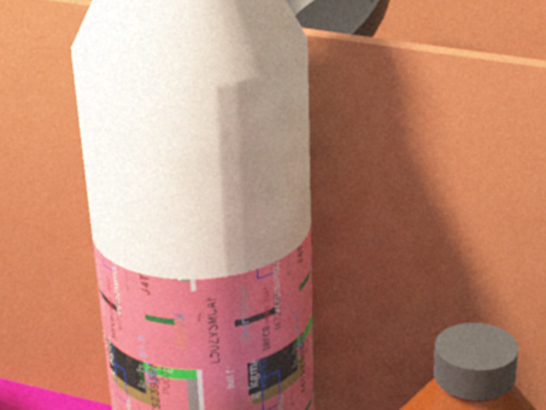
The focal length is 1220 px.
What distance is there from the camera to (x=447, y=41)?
2.626ft

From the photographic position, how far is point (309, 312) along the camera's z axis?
508 millimetres

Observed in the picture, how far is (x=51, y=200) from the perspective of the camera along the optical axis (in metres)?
0.61

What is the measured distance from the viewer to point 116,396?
516 millimetres

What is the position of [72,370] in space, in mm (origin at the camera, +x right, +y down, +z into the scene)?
(-105, 87, 653)

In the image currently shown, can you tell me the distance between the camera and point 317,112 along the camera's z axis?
1.711 ft

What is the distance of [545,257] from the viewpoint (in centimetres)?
50.7

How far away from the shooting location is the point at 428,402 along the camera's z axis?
44.4 centimetres

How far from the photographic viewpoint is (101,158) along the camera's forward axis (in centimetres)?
45.6

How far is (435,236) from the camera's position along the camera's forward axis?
0.52m
